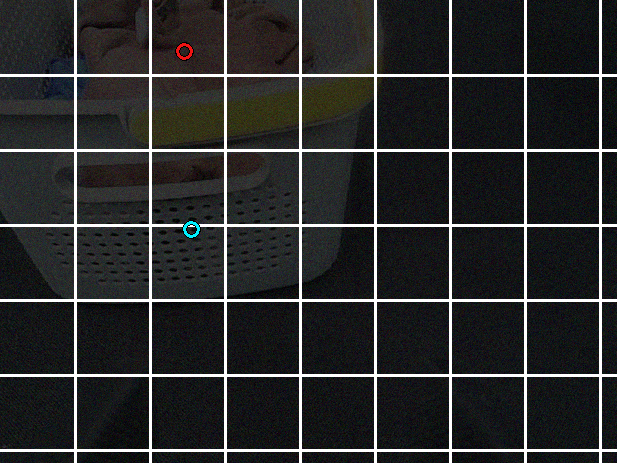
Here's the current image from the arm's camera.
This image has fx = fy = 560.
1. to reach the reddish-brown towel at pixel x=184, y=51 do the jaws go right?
no
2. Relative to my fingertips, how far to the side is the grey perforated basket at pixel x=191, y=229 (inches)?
2.1 in to the left.
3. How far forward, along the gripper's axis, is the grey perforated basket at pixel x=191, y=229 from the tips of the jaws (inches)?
The grey perforated basket at pixel x=191, y=229 is 9.7 in ahead.
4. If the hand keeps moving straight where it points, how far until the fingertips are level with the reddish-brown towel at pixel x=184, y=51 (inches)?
The reddish-brown towel at pixel x=184, y=51 is 17.0 in ahead.
